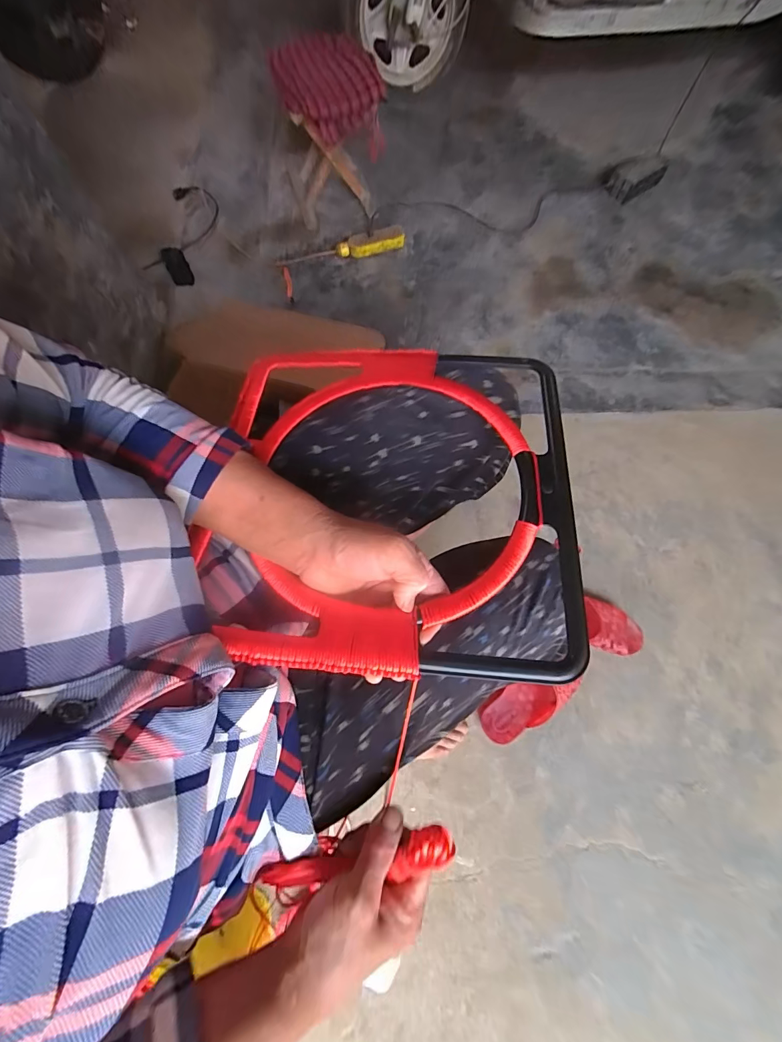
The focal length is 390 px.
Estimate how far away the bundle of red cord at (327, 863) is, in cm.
29.4
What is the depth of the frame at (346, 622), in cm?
35.5
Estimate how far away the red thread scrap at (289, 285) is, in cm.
114.2
